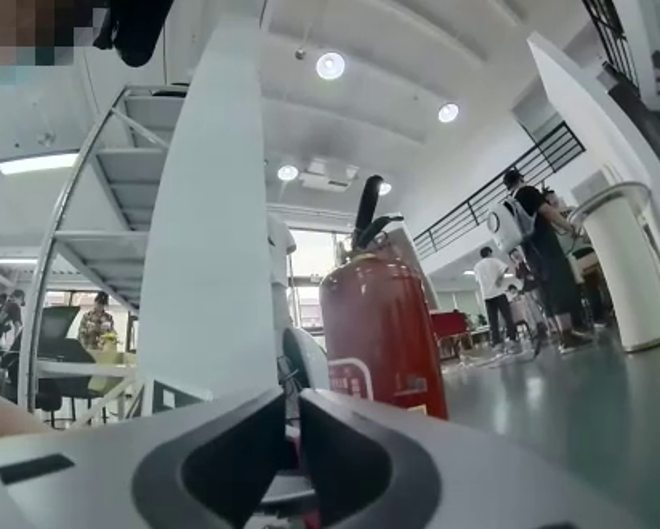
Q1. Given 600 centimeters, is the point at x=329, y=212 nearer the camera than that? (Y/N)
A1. N

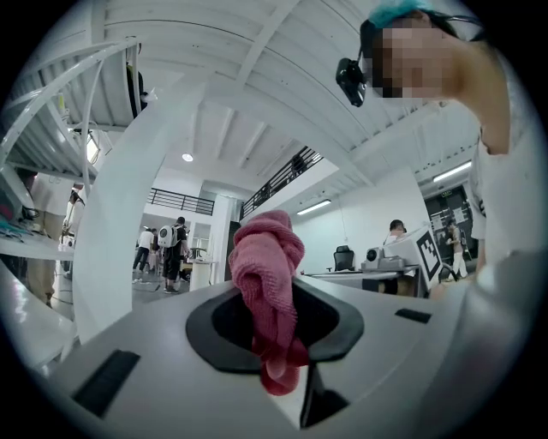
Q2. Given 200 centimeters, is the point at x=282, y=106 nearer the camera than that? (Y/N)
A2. Y

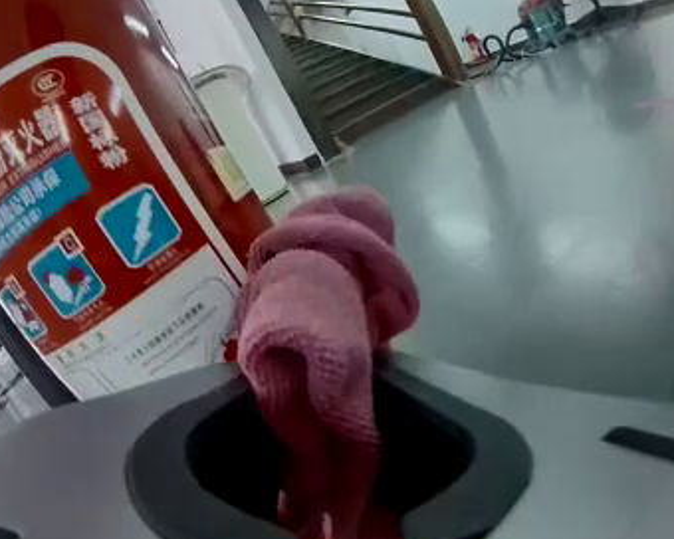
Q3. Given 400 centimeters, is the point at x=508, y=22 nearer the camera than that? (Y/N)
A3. Y

